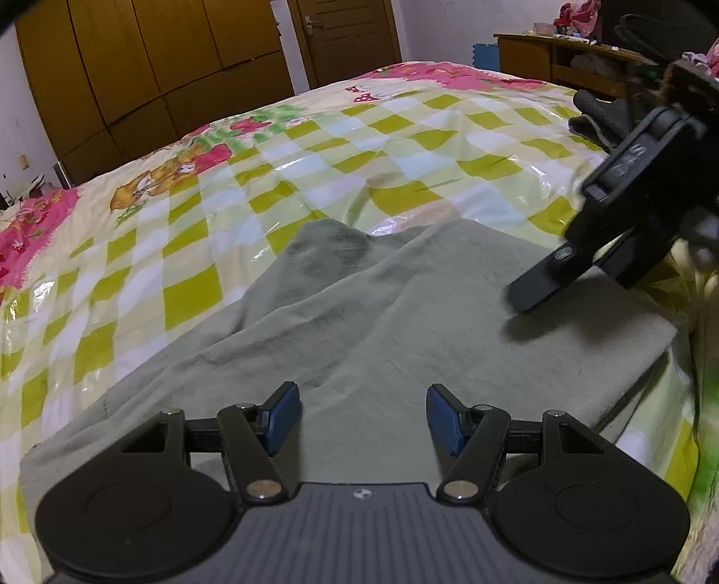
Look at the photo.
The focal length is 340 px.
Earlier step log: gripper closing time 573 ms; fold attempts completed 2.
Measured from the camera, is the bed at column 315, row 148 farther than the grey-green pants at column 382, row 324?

yes

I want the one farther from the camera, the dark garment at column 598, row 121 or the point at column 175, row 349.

the dark garment at column 598, row 121

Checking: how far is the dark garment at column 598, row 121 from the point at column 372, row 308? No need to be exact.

48 cm

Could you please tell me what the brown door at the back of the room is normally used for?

It is normally used for entering or leaving a room and for closing it off.

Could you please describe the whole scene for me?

A large piece of grey fabric lies on a shiny yellow-green and white checked cover with pink patterned areas. Black gripper parts show along the bottom edge, and another black mechanical arm reaches in from the right. Brown panelled cupboards, a closed door and a wooden desk with items on it stand in the background.

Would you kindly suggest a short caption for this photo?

Robot grippers handling fabric indoors

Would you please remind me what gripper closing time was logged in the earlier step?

The logged gripper closing time was 573 ms.

